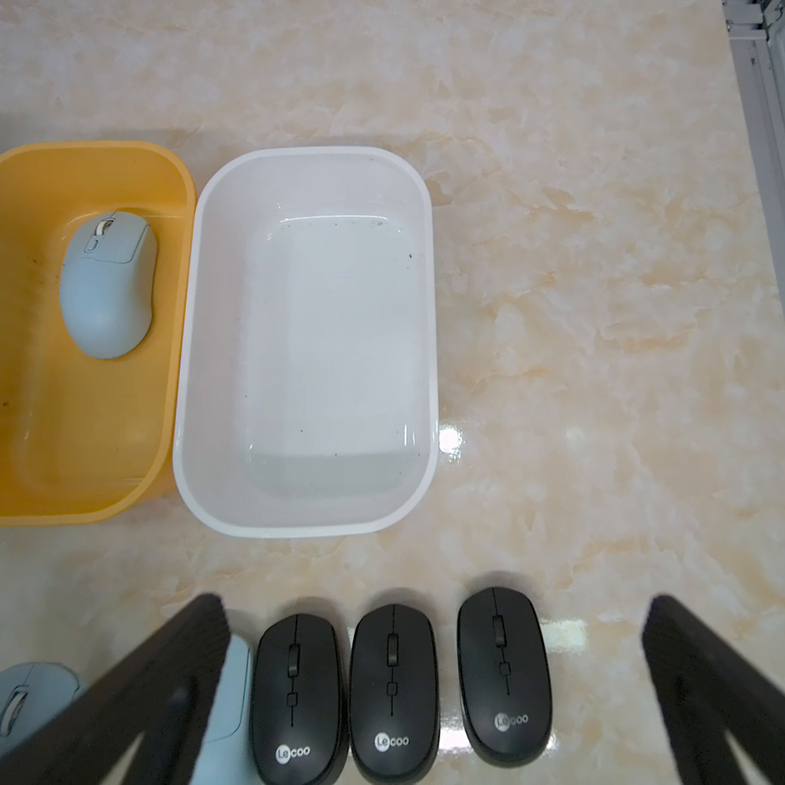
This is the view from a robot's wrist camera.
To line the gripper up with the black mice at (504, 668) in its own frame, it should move 0.042 m right and 0.189 m down.
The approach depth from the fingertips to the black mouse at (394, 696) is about 0.099 m.
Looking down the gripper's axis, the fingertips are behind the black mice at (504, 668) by 0.109 m.
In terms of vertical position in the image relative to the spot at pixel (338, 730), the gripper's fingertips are further up.
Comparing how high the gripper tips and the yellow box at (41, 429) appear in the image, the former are lower.
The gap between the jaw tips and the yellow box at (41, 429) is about 0.384 m.
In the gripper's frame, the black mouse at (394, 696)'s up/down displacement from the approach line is 0.200 m down.
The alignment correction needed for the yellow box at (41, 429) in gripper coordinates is 0.302 m left and 0.094 m down.
